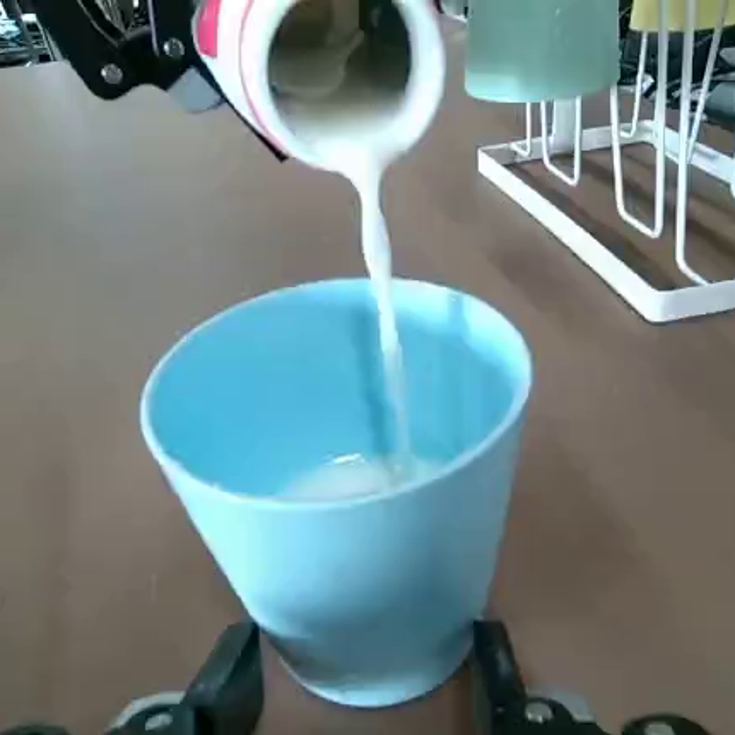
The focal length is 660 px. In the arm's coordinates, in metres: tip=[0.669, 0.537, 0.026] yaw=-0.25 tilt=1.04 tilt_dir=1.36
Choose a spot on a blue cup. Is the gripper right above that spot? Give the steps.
Blue cup: at (341, 479)
Where the gripper would land: (379, 686)
Offset right in the picture ≈ -0.007 m
Offset up in the picture ≈ 0.037 m
Picture right, in the arm's axes = (cos(yaw), sin(yaw)) = (cos(-0.25), sin(-0.25)) = (0.969, -0.247)
Picture up, in the arm's axes = (-sin(yaw), cos(yaw)) = (0.247, 0.969)
Move = offset right · picture right + offset up · picture up = -0.007 · (0.969, -0.247) + 0.037 · (0.247, 0.969) = (0.002, 0.038) m
Target = tip + move = (0.669, 0.537) + (0.002, 0.038) = (0.671, 0.575) m
Distance to move = √(0.002² + 0.038²) = 0.038 m
Lined up (within 0.02 m)? 0.038 ≥ 0.02, so no
